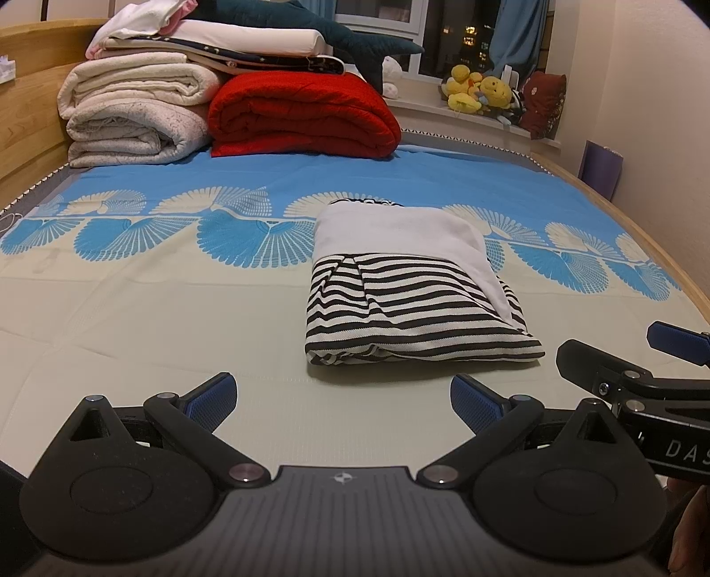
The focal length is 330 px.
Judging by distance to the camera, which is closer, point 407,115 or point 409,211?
point 409,211

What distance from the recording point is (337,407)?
296 mm

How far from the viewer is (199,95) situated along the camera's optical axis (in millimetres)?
779

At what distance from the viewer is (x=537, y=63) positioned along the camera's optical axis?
58.46 inches

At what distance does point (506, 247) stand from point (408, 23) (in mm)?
1998

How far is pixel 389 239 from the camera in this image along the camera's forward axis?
0.41 meters

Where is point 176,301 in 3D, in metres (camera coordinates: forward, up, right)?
(0.389, -0.005, -0.223)

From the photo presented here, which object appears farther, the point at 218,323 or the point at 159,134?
the point at 159,134

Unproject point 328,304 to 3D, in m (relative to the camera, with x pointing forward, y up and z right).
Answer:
(0.328, -0.008, -0.019)

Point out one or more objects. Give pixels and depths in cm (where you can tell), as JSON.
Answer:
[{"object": "wooden bed rail", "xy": [643, 239]}, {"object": "red blanket", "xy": [301, 116], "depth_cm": 81.8}, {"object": "white panel", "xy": [77, 9]}]

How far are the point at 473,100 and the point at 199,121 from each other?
1194 mm

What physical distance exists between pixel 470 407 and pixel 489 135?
1595 mm

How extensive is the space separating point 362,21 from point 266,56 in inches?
54.35

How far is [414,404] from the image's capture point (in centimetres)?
30.3

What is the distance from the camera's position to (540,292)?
488 mm

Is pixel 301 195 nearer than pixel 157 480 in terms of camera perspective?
No

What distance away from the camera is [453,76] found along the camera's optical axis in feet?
4.41

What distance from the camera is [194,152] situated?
893 mm
